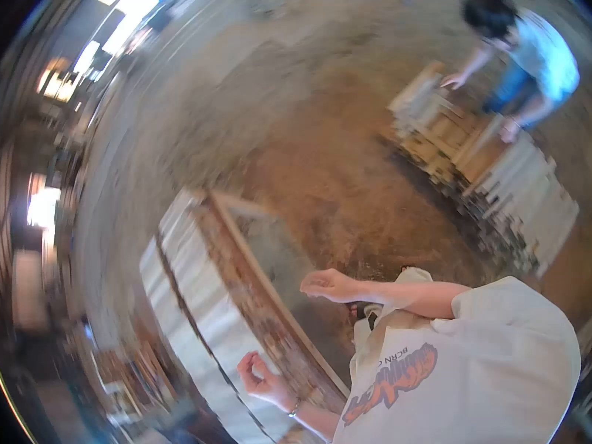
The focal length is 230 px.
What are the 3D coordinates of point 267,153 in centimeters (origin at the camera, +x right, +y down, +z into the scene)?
(-24.5, -57.5, 183.9)

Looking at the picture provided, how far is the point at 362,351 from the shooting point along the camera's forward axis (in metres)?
0.45

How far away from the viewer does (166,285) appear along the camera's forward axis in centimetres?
86.7

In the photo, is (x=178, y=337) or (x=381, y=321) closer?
(x=381, y=321)

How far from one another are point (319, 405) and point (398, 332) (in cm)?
49.1

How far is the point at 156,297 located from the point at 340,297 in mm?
895

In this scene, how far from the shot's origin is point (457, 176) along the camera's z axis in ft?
2.83

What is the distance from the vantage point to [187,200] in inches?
33.29

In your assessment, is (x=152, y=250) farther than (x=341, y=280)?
Yes

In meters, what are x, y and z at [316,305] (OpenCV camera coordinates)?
(0.134, 0.550, 1.429)

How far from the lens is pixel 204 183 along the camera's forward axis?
205.2cm

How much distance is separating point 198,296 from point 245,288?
190 mm

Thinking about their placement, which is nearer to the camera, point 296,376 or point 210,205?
point 296,376

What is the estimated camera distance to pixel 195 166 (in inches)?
83.17

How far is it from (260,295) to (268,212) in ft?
3.25

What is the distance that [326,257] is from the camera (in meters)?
1.45

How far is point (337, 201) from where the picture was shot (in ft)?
4.88

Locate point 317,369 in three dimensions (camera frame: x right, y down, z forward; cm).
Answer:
(6.8, 51.5, 67.6)

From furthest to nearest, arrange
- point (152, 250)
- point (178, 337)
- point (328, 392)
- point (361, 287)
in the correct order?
point (152, 250)
point (178, 337)
point (328, 392)
point (361, 287)

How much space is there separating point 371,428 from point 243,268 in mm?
721

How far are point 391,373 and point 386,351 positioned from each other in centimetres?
6.9

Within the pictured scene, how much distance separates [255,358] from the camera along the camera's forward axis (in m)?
0.37

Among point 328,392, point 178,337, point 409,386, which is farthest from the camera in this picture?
point 178,337
